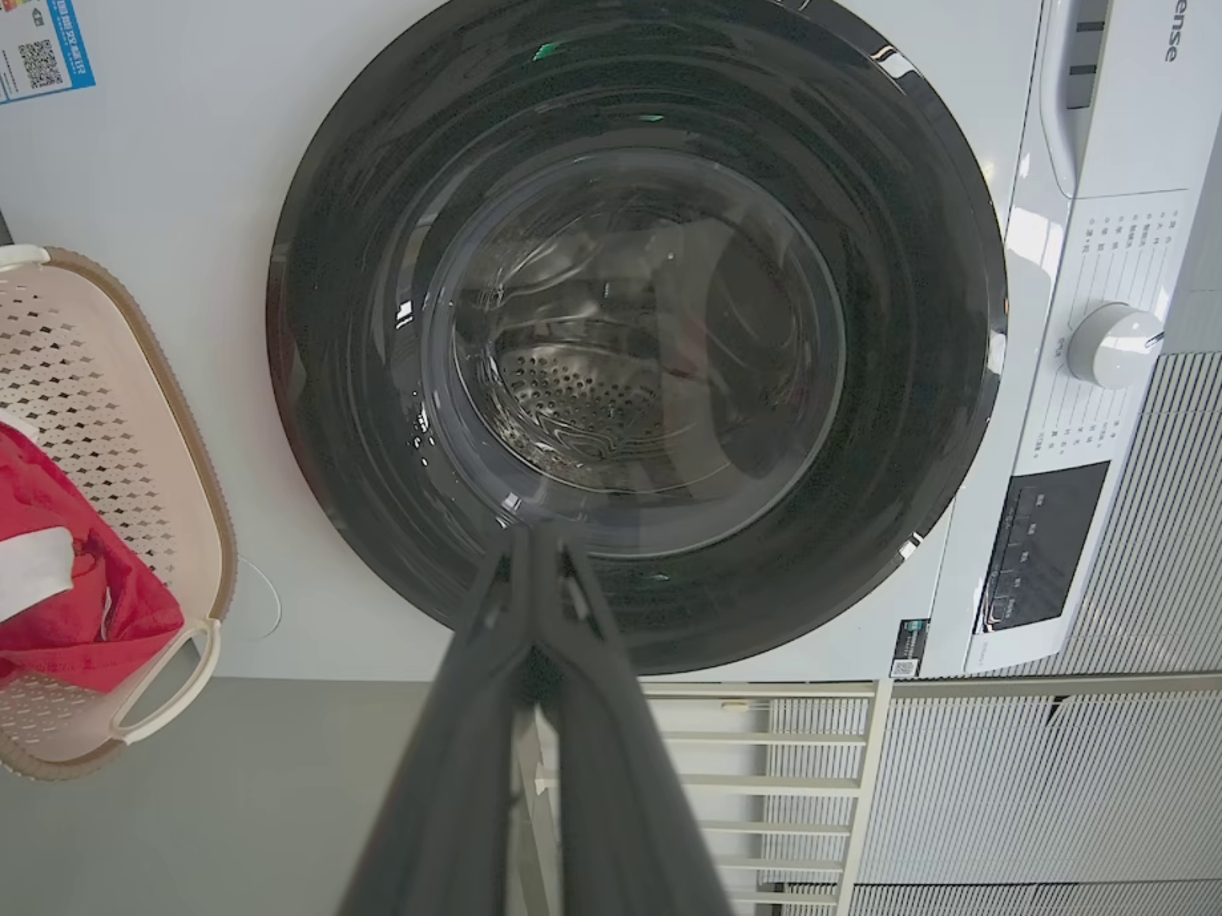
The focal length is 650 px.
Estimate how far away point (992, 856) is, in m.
1.545
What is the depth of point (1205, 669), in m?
1.312
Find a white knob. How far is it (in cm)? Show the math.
Position in the image: (1114, 344)
Opposite edges: (1099, 386), (1128, 306)
Apparent size = √((1128 − 1099)² + (386 − 306)²) = 85 px
Real size ≈ 5.0 cm
Depth = focal length × real size / apparent size = 650 × 5.0 / 85 = 38.2 cm
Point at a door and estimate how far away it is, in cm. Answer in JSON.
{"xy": [366, 290], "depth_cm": 40.7}
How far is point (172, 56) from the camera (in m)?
0.363
